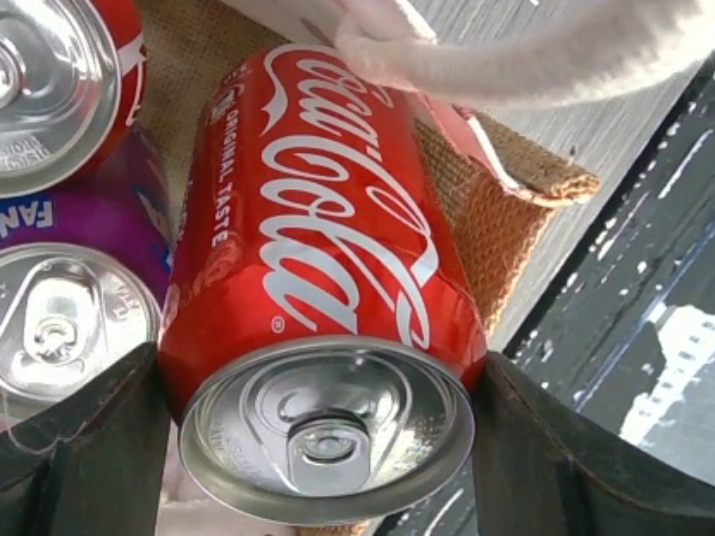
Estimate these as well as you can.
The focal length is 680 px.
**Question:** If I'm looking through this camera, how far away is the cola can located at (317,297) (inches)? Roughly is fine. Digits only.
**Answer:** 4

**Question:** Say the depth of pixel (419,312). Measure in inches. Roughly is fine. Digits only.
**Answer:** 5

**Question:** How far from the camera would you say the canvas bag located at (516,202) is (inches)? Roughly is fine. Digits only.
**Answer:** 6

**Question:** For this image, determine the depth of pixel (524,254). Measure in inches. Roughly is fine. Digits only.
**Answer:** 6

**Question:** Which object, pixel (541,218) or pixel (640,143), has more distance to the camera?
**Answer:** pixel (640,143)

